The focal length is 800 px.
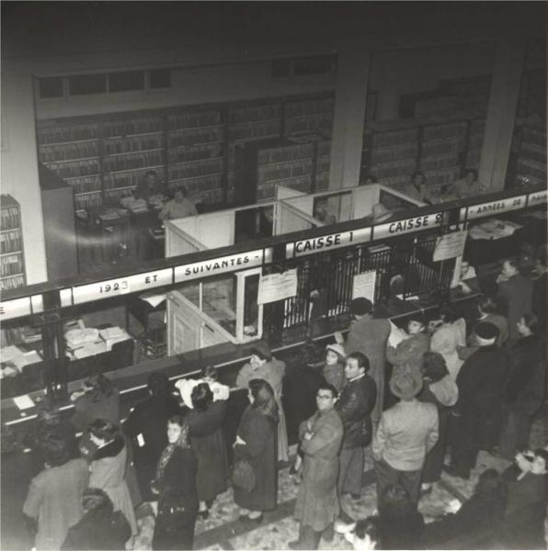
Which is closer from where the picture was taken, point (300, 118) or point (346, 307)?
point (346, 307)

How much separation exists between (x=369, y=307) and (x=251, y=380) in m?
1.53

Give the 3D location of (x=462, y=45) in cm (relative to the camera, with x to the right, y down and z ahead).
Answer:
(363, -445, 1554)

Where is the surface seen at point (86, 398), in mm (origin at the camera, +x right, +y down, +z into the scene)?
(-1396, 916, 6000)

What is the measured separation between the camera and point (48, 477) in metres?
5.22

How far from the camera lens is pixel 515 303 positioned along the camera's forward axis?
26.3ft

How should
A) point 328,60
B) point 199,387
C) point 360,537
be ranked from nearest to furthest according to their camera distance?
point 360,537
point 199,387
point 328,60

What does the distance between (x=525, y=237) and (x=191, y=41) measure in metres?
5.11

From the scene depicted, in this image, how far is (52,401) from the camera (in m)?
6.45

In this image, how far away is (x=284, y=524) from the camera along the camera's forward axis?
649 centimetres

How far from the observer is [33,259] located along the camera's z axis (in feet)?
28.7

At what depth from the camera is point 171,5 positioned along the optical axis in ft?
29.4

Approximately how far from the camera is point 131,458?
630 centimetres

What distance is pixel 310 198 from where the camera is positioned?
9977mm

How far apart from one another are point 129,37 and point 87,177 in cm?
442

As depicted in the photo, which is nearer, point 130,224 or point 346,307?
point 346,307

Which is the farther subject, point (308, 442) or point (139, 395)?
point (139, 395)

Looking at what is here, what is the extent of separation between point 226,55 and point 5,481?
18.7 ft

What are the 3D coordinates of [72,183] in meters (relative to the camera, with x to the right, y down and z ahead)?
(-3.18, -1.46, 12.68)

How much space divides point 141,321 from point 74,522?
419 centimetres

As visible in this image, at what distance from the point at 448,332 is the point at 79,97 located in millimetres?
7577

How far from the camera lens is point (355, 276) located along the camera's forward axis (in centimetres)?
802

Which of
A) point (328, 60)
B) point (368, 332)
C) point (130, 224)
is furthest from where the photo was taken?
point (328, 60)
